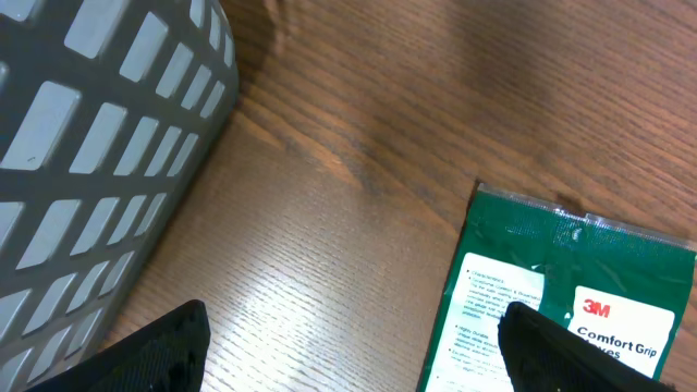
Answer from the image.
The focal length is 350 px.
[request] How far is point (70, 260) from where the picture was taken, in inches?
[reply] That's 5.5 inches.
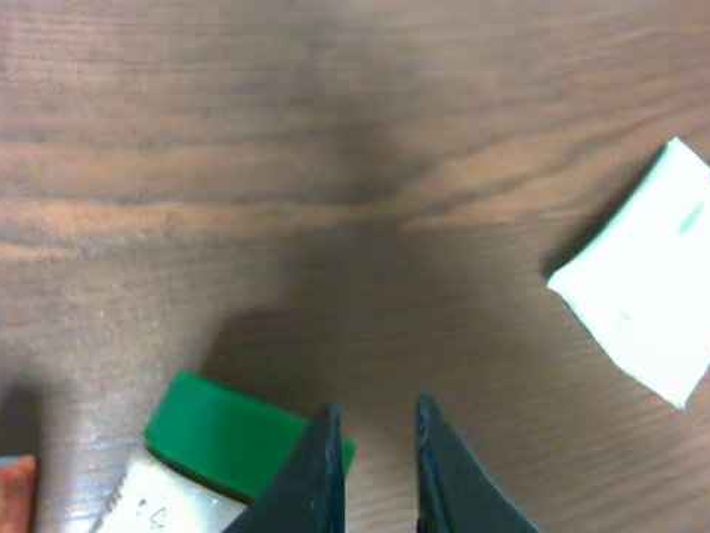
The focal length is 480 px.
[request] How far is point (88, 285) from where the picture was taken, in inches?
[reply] That's 7.7 inches.
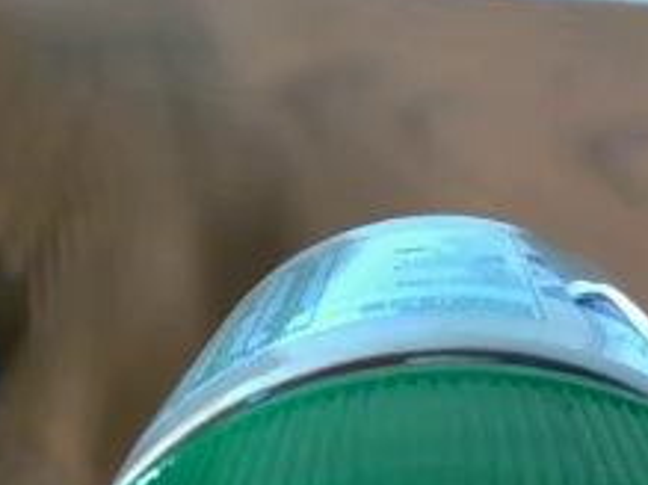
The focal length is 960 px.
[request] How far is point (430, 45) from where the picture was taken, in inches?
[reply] That's 23.1 inches.
